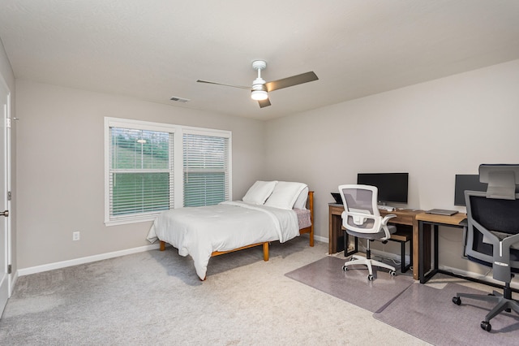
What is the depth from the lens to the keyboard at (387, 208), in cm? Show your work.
Opposite edges: (377, 206), (395, 210)
Actual size across the view ≈ 23.5 cm
Size in pixels = √((395 − 377)² + (210 − 206)²) = 18 px
Focal length ≈ 270 px
Depth = focal length × actual size / size in pixels = 270 × 23.5 / 18 = 352.5 cm
